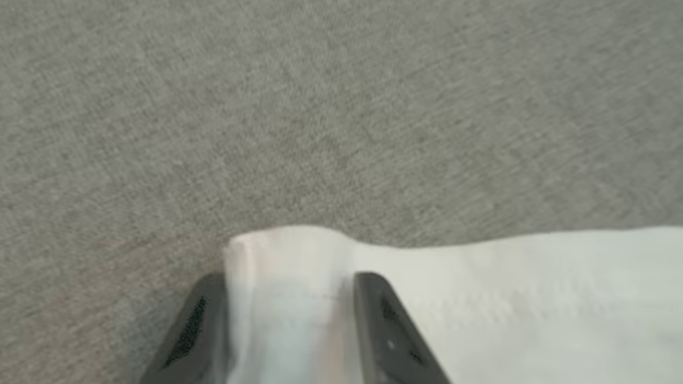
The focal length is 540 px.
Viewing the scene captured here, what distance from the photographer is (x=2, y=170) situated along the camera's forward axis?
0.101 m

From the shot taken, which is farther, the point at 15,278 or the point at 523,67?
the point at 523,67

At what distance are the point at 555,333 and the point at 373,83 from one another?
64 millimetres

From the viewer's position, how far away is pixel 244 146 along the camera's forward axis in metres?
0.111

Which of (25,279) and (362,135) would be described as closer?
(25,279)

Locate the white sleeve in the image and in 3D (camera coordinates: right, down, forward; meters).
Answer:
(590,357), at (0.047, 0.031, 0.103)

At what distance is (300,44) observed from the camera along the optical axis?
0.126 metres

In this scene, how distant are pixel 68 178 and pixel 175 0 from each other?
51 mm

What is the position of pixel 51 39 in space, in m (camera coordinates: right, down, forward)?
(-0.065, -0.034, 0.116)

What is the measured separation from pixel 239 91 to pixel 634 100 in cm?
9.5

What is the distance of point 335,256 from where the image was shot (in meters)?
0.101

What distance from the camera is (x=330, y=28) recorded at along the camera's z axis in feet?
0.424

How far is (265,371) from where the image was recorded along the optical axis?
0.297 feet

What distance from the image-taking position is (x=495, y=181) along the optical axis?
0.118 metres

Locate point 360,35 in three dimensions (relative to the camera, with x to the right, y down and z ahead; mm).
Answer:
(4, -37, 130)

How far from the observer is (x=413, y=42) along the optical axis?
131mm
